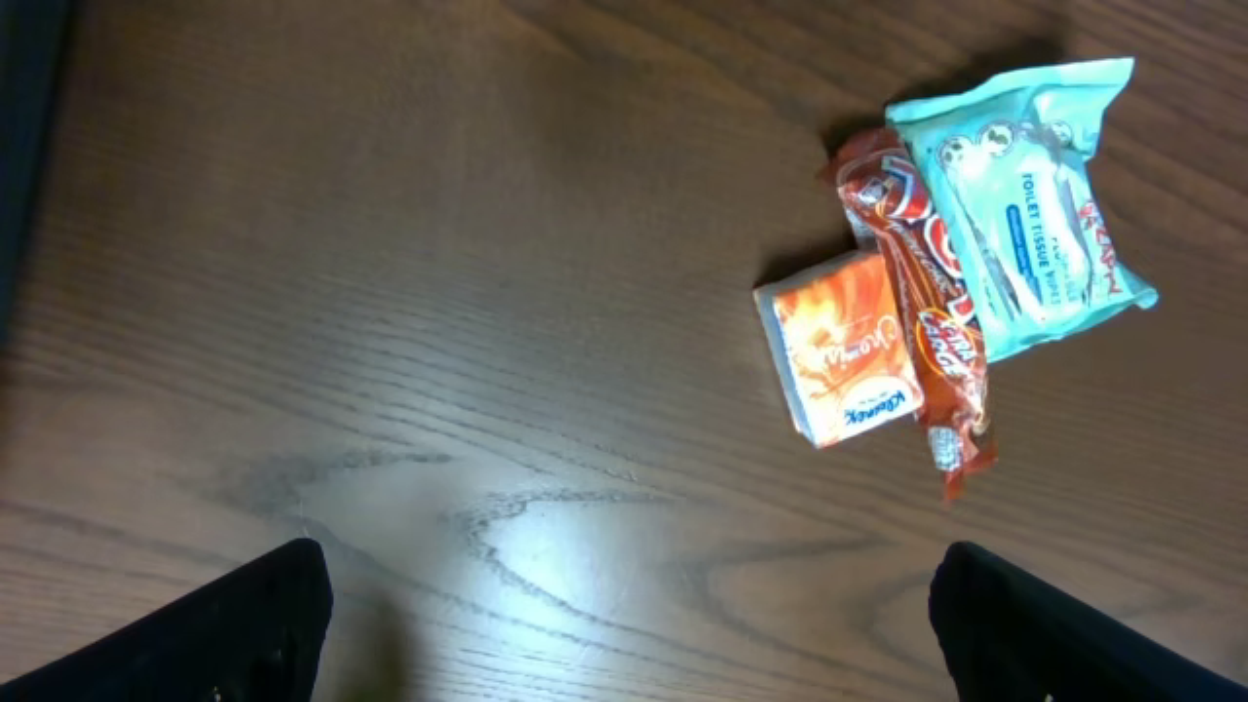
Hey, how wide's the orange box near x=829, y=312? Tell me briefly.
Probably around 2.1 inches.
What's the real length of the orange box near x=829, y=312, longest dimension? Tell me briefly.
Around 2.9 inches, longest side.
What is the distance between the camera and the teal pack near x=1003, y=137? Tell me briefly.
It's 9.9 inches away.
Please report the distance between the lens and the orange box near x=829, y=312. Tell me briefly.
Maybe 10.2 inches.
